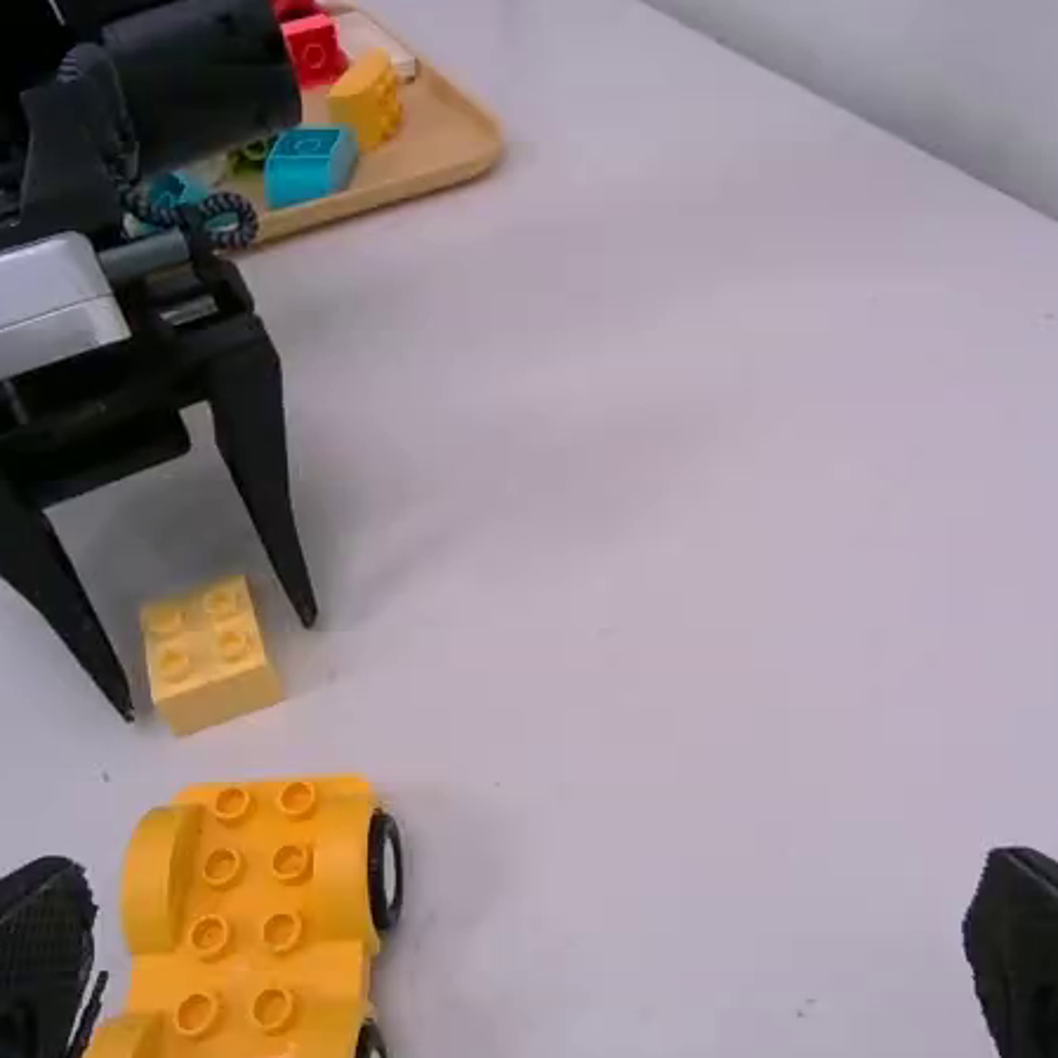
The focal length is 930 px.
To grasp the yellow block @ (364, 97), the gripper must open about 3.5 centimeters.
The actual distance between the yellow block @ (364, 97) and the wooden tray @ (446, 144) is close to 4.7 centimeters.
